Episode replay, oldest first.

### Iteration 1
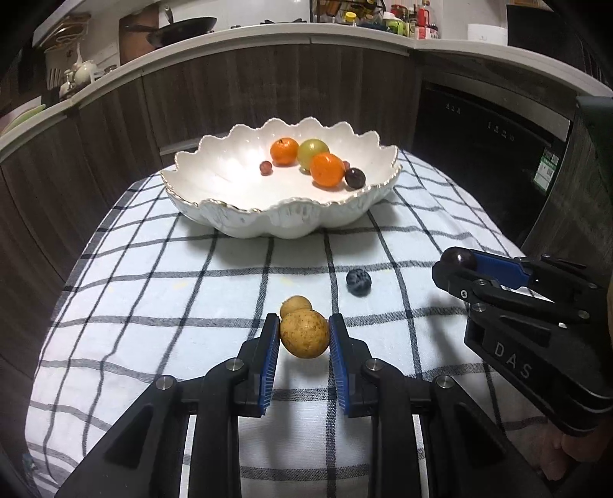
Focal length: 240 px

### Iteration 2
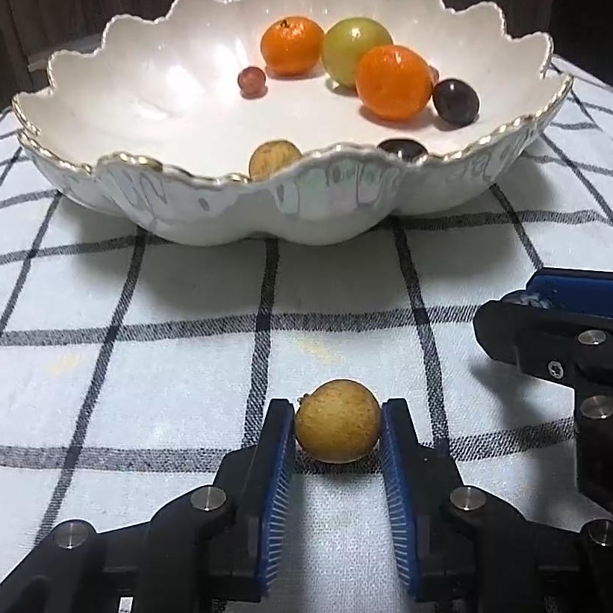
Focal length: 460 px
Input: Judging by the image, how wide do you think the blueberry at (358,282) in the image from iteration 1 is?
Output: 0.021 m
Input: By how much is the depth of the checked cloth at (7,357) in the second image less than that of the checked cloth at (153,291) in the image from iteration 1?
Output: 0.035 m
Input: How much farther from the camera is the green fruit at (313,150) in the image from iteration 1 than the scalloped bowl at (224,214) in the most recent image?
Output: 0.159 m
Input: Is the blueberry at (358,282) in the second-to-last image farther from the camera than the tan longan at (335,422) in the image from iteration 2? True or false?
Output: true
